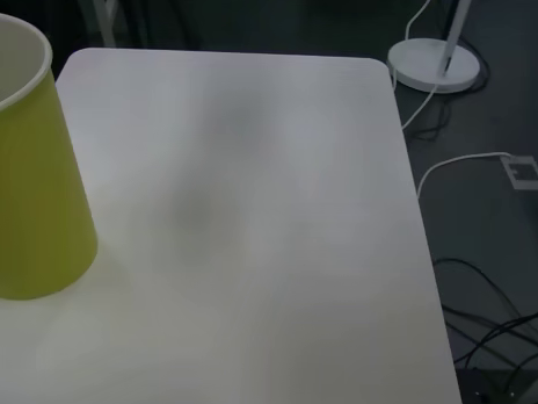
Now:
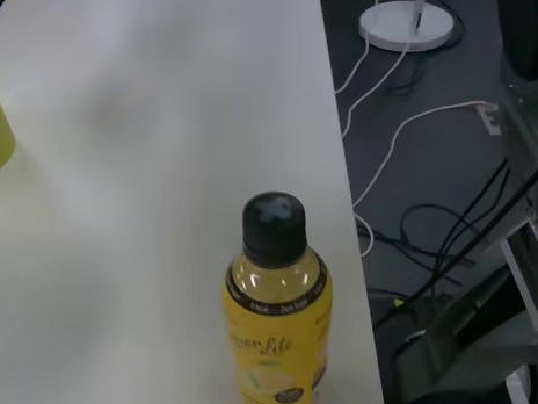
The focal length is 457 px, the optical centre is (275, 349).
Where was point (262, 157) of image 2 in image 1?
[354, 281]
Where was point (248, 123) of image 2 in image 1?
[336, 237]
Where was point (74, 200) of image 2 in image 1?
[165, 319]
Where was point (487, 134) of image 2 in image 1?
[511, 188]
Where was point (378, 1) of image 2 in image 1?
[408, 37]
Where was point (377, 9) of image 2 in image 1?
[405, 45]
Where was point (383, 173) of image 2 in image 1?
hidden
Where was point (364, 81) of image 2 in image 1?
hidden
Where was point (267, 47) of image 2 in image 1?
[345, 141]
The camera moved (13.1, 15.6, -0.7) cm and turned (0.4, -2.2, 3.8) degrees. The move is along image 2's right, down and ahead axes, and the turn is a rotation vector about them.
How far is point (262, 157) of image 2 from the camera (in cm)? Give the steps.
In image 1: (354, 281)
Lens distortion: small
Corrected for the turn = (354, 281) rotated by (-0.4, 2.2, -3.8) degrees = (367, 278)
Disparity in y = 278 − 157 = 121 px
Pixels from centre = 278 − 349 = -71 px
Depth = (focal length × move down − pixels from centre × move ahead) ÷ disparity = (457 × 15.6 − (-71) × (-0.7)) ÷ 121 = (7129.2 − 49.7) ÷ 121 = 7079.5 ÷ 121 = 58.5 cm
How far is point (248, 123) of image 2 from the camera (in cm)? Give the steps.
In image 1: (336, 237)
Lens distortion: small
Corrected for the turn = (336, 237) rotated by (-0.4, 2.2, -3.8) degrees = (346, 235)
Disparity in y = 235 − 123 = 112 px
Pixels from centre = 235 − 349 = -114 px
Depth = (focal length × move down − pixels from centre × move ahead) ÷ disparity = (457 × 15.6 − (-114) × (-0.7)) ÷ 112 = (7129.2 − 79.8) ÷ 112 = 7049.4 ÷ 112 = 62.9 cm
